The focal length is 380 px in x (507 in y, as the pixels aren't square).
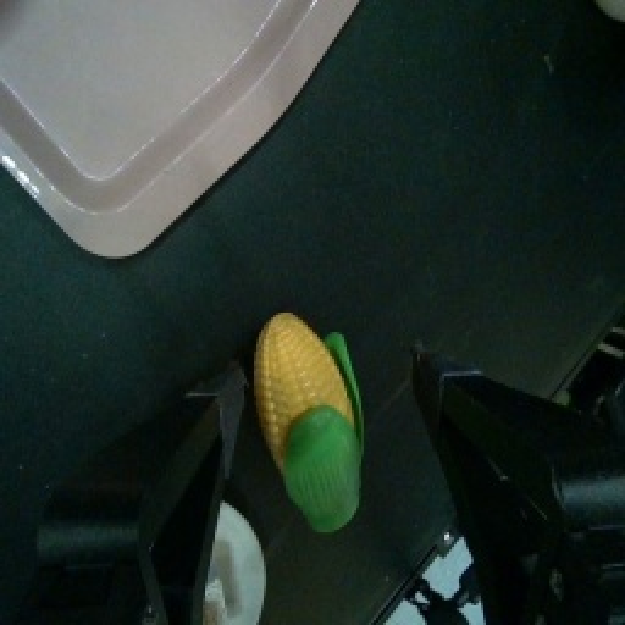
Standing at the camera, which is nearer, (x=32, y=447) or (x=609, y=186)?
(x=32, y=447)

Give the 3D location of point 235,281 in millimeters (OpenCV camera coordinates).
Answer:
(-38, -12, 188)

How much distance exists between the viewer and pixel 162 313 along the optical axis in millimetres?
178

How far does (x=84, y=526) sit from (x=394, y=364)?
0.190 m

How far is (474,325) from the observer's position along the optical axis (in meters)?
0.253

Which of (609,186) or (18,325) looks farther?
(609,186)

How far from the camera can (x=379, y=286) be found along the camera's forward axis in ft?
0.720

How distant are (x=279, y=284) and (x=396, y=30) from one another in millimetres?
110

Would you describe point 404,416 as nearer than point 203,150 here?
No

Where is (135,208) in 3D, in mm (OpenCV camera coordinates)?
(-72, -32, 153)

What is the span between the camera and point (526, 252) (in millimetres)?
253

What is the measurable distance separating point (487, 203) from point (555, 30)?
0.080 metres

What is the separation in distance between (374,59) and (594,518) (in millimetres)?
169

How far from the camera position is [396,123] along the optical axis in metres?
0.198

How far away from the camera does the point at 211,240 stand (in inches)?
7.04

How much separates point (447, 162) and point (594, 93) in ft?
0.370

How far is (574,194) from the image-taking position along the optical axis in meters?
0.256

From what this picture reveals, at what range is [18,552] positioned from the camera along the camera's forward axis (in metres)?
0.182

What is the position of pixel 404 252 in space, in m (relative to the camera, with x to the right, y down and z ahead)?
(0.052, -0.027, 0.219)

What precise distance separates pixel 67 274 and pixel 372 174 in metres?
0.147

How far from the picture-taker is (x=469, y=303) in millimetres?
246
